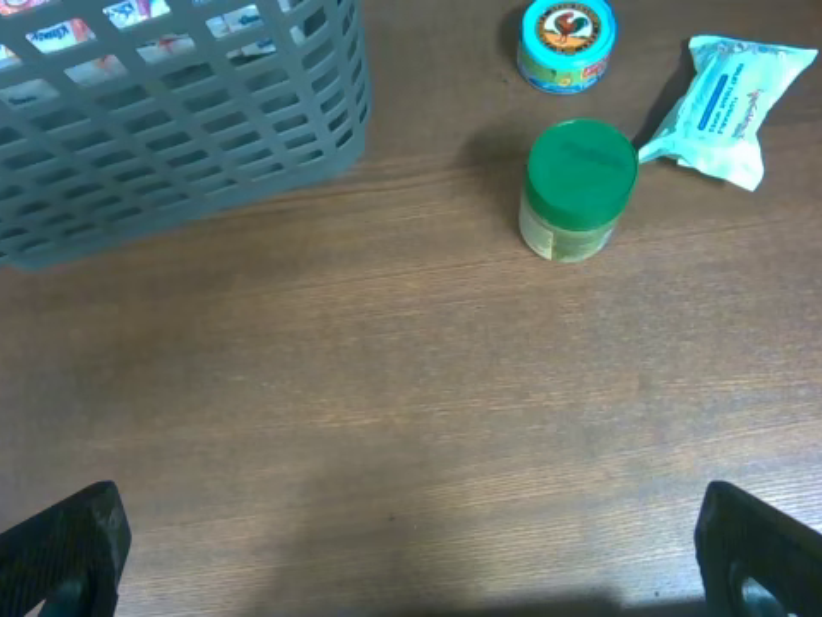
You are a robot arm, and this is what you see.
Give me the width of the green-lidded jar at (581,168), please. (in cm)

6 centimetres

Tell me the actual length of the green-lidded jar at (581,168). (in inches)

4 inches

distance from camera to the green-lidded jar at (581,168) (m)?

0.34 metres

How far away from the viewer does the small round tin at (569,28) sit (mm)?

428 millimetres

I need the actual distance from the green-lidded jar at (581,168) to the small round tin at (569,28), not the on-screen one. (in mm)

161 millimetres

